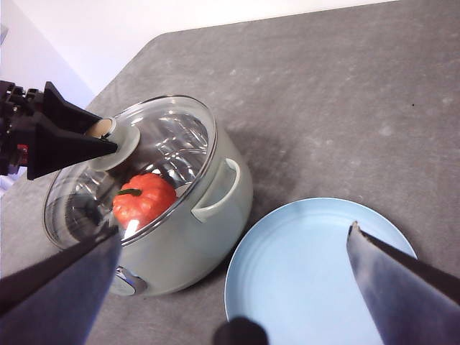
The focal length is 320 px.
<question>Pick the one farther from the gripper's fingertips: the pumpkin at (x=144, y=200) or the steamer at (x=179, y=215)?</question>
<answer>The pumpkin</answer>
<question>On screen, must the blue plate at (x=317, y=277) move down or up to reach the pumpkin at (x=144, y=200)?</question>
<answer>Up</answer>
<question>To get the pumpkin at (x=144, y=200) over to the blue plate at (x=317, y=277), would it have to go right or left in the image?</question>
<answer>Right</answer>
